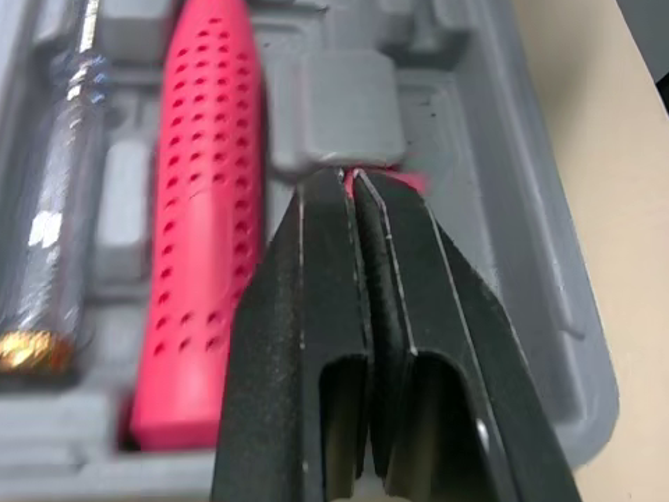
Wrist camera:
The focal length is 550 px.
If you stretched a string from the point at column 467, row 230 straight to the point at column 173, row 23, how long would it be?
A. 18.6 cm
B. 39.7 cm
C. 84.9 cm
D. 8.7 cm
D
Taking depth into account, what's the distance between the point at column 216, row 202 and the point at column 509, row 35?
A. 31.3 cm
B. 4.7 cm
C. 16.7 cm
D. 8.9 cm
D
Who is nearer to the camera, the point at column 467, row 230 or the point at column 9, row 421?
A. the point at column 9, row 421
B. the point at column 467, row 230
A
